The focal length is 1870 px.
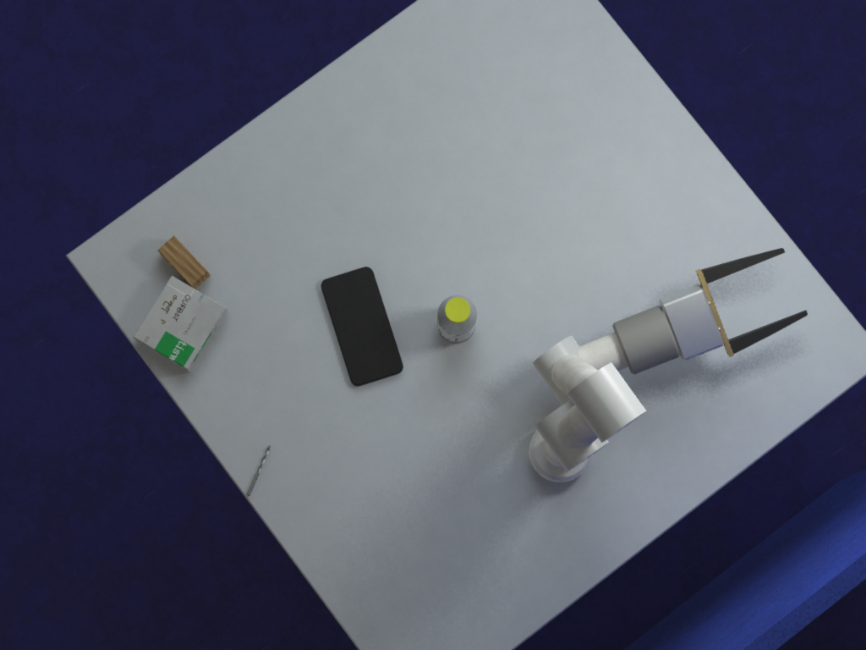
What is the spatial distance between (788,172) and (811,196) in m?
0.05

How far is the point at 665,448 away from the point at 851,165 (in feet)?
3.07

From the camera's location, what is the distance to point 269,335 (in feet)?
7.67

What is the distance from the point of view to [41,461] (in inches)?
117.02

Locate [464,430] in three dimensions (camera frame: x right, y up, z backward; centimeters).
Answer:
(3.9, -13.0, -232.0)

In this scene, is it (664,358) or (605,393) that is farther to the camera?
(664,358)

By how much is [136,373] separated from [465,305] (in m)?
0.92

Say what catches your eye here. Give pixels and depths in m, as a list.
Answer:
- box (180,323): 2.313 m
- bottle (457,319): 2.235 m

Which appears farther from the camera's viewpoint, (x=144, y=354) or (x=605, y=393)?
(x=144, y=354)

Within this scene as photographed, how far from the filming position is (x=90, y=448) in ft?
9.76

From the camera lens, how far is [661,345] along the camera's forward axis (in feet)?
7.26

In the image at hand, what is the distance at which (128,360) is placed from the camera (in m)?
3.00

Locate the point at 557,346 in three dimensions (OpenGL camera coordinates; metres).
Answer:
(0.148, -0.026, -2.230)

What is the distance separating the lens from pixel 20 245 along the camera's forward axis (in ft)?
9.94

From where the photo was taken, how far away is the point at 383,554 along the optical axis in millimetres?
2294

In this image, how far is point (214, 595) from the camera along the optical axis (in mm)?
2938

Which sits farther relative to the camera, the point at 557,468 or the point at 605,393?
the point at 557,468

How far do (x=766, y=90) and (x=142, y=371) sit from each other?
111.4 cm
